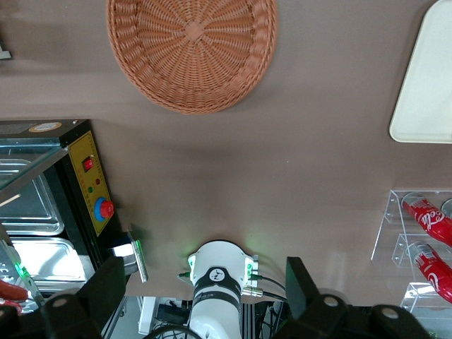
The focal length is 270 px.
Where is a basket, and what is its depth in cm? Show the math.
Location: (191, 53)
Endpoints: (115, 56), (272, 56)
Apparent size = 272 - 115 = 157 px
Physical size ≈ 28.4 cm
Distance from the camera = focal length × physical size / apparent size = 270 × 28.4 / 157 = 48.8 cm
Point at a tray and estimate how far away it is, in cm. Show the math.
Location: (426, 92)
Endpoints: (420, 27), (420, 143)
Apparent size = 143 - 27 = 116 px
Physical size ≈ 23.3 cm
Distance from the camera = focal length × physical size / apparent size = 270 × 23.3 / 116 = 54.2 cm
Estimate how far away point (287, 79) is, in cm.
55.1
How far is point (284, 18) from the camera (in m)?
0.500
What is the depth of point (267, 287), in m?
0.851
